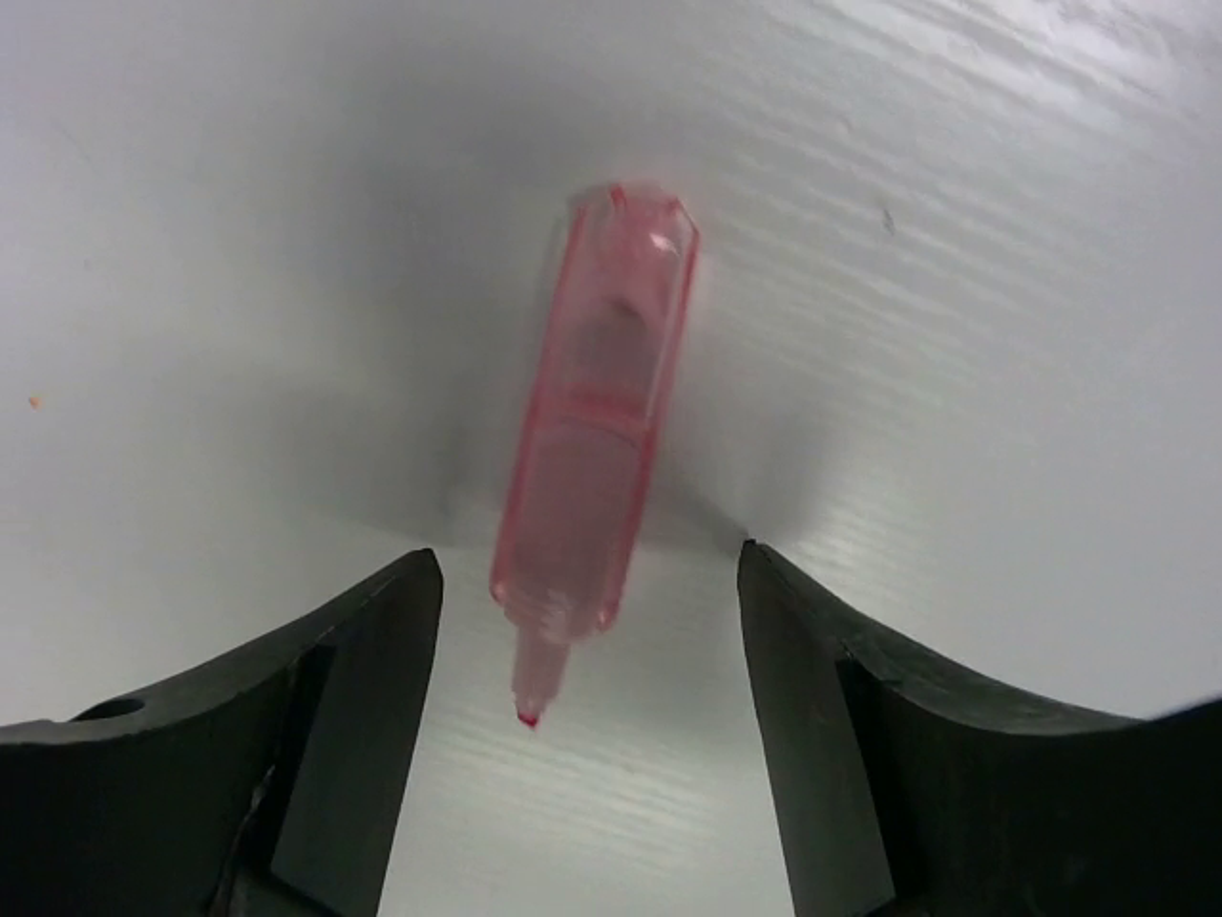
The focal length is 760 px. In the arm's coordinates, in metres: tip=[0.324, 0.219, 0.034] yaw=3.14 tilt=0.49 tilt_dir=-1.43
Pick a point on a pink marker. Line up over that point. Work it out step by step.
Pink marker: at (604, 381)
Going straight down, the gripper lands at: (591, 546)
Error right in the picture ≈ 0.003 m
Error up in the picture ≈ 0.036 m
Picture right, in the arm's axes = (cos(yaw), sin(yaw)) = (cos(3.14), sin(3.14)) = (-1.000, 0.002)
Picture up, in the arm's axes = (-sin(yaw), cos(yaw)) = (-0.002, -1.000)
Move = error right × picture right + error up × picture up = 0.003 × (-1.000, 0.002) + 0.036 × (-0.002, -1.000) = (-0.003, -0.036) m
New position = tip + move = (0.324, 0.219) + (-0.003, -0.036) = (0.321, 0.183) m
Length of the move = √((-0.003)² + (-0.036)²) = 0.036 m
Lined up before the move (within 0.02 m)? 0.036 ≥ 0.02, so no
